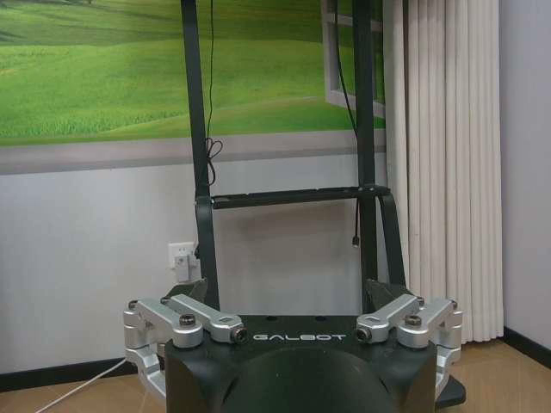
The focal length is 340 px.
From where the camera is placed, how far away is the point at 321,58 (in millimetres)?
1120

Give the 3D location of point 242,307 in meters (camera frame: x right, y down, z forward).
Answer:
(-0.103, 0.342, 1.164)

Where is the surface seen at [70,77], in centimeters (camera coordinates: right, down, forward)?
(-60.8, -39.8, 100.4)

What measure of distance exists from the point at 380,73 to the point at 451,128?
29.9 centimetres

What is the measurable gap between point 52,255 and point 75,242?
7.9 centimetres

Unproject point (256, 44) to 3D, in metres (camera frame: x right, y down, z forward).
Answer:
(-0.049, -0.532, 1.080)

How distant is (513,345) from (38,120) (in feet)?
5.611

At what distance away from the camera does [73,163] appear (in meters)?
1.032

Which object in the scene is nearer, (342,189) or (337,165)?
(342,189)

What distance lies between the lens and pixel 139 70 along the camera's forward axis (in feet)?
3.387

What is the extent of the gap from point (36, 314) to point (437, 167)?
1.364 metres

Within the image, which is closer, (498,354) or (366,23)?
(366,23)

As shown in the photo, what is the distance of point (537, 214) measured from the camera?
1.037m

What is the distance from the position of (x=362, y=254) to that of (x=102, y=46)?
3.410 feet

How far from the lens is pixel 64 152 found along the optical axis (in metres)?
1.024

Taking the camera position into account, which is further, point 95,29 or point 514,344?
point 514,344

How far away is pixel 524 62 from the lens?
1.031m

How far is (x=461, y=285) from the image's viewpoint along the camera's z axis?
112.5 cm

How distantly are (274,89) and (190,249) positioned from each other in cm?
59.5

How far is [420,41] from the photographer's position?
1.023m

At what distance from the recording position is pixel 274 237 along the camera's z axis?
3.804ft
